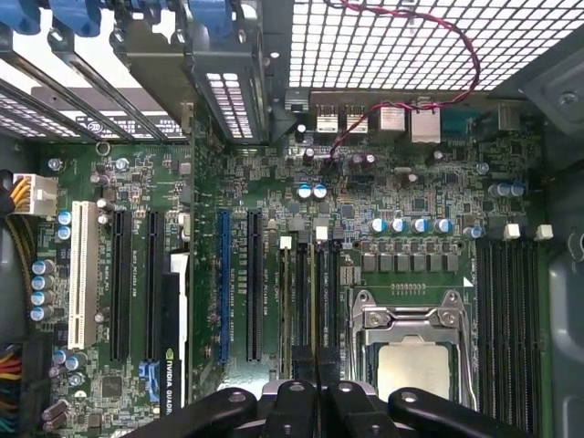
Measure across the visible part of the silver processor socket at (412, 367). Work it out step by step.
Physical size ~ 4.3 cm
Endpoints: (378, 369), (449, 365)
Apparent size = sqrt((449 - 378)**2 + (369 - 365)**2) = 71 px
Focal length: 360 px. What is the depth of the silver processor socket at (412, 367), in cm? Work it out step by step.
Distance = focal length * physical size / apparent size = 360 * 4.3 / 71 = 21.8 cm
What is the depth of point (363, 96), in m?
0.200
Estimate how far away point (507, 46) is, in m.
0.152
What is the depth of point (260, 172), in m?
0.229
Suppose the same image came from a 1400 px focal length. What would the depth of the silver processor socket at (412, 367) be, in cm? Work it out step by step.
Distance = focal length * physical size / apparent size = 1400 * 4.3 / 71 = 84.8 cm
